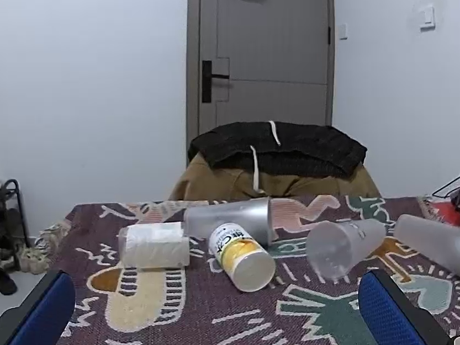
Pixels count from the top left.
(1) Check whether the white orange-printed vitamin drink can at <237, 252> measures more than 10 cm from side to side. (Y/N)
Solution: N
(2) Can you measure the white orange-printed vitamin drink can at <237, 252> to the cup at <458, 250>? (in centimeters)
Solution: Approx. 35.1 cm
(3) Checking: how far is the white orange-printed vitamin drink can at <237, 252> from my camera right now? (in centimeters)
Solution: Approx. 44.7 cm
